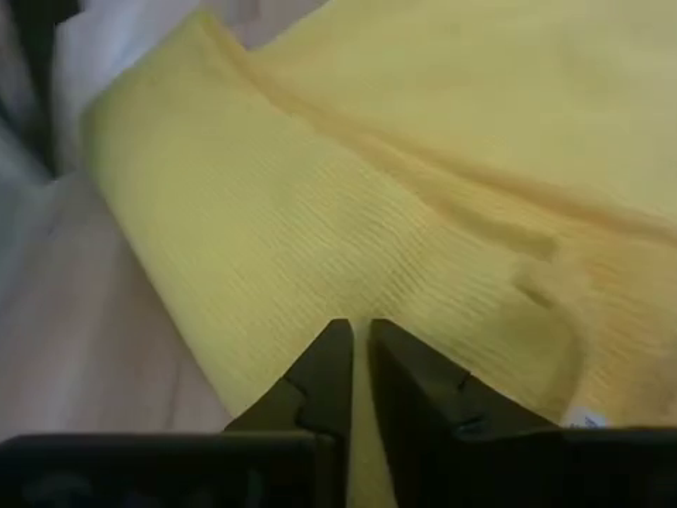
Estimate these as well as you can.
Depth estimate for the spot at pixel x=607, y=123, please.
13.5 centimetres

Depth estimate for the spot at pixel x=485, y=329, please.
10.8 centimetres

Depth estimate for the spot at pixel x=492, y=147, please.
13.9 centimetres

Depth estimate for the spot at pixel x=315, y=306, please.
12.3 centimetres

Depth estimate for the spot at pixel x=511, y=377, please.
10.3 centimetres

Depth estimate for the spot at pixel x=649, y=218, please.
11.5 centimetres

